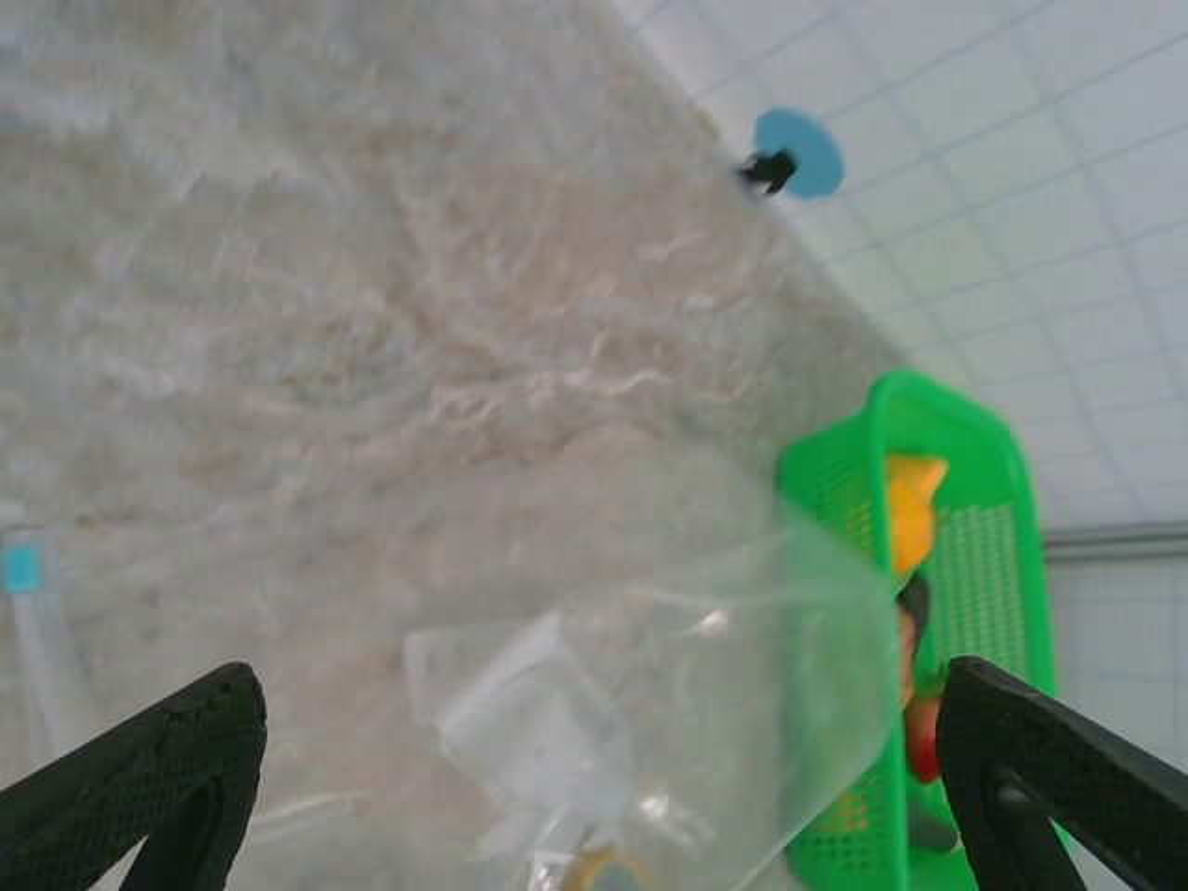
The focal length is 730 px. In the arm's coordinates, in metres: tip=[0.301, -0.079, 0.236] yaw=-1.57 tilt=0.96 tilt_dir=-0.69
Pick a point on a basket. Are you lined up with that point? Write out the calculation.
Basket: pixel (826, 503)
Spot straight below the gripper: (173, 638)
Gap right in the picture ≈ 0.370 m
Gap up in the picture ≈ 0.077 m
Picture right, in the arm's axes = (cos(yaw), sin(yaw)) = (cos(-1.57), sin(-1.57)) = (0.001, -1.000)
Picture up, in the arm's axes = (-sin(yaw), cos(yaw)) = (1.000, 0.001)
Move = gap right · picture right + gap up · picture up = 0.370 · (0.001, -1.000) + 0.077 · (1.000, 0.001) = (0.077, -0.370) m
New position = tip + move = (0.301, -0.079) + (0.077, -0.370) = (0.378, -0.449) m
Distance to move = √(0.077² + (-0.370)²) = 0.378 m
Lined up (within 0.02 m)? 0.378 ≥ 0.02, so no
